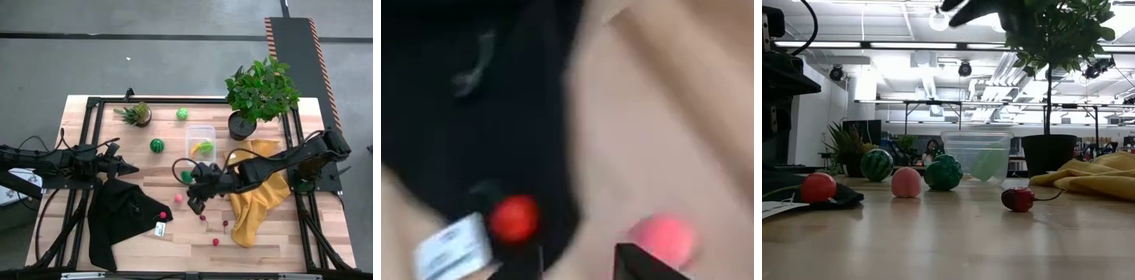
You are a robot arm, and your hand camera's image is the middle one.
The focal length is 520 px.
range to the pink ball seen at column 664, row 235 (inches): 10.6
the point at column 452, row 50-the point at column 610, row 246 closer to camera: point at column 610, row 246
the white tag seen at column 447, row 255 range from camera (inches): 13.0
